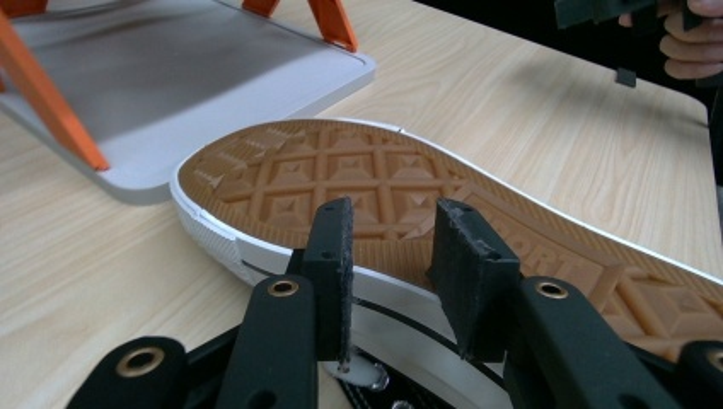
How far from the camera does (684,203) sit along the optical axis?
0.263 metres

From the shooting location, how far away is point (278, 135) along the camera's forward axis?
0.615ft

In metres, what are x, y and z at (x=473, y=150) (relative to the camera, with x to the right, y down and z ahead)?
(0.084, -0.041, 0.279)

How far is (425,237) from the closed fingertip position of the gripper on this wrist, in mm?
10

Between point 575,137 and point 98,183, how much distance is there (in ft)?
1.137

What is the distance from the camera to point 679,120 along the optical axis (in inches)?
14.14

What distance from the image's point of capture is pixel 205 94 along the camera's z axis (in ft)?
0.878

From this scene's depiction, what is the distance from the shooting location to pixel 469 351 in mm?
71

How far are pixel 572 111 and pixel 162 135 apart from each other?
1.130 feet

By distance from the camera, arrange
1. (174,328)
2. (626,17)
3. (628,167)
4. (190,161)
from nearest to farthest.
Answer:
(174,328)
(190,161)
(628,167)
(626,17)

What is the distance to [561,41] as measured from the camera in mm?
530

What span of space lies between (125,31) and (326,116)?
203 mm

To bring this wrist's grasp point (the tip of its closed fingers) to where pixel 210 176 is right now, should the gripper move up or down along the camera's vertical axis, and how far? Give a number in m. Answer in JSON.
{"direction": "up", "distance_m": 0.020}

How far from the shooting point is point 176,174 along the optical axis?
174 mm

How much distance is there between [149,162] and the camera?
20.8 centimetres

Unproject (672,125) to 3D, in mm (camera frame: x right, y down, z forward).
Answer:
(296, -76, 349)

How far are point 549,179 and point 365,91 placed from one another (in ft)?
0.543

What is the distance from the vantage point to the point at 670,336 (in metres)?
0.096

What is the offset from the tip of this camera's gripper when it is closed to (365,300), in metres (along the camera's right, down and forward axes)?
(-0.008, 0.018, -0.014)

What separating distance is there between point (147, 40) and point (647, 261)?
0.377m

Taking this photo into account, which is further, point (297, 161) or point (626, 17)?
point (626, 17)

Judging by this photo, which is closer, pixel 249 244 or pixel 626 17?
pixel 249 244

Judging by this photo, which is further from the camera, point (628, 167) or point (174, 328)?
point (628, 167)

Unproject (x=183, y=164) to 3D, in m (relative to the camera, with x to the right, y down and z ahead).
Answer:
(-0.088, -0.020, 0.182)

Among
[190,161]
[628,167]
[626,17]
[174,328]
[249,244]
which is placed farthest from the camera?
[626,17]

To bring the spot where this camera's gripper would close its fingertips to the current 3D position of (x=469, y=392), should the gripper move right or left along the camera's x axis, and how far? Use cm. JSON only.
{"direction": "right", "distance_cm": 1.8}

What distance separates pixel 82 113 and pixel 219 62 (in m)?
0.111
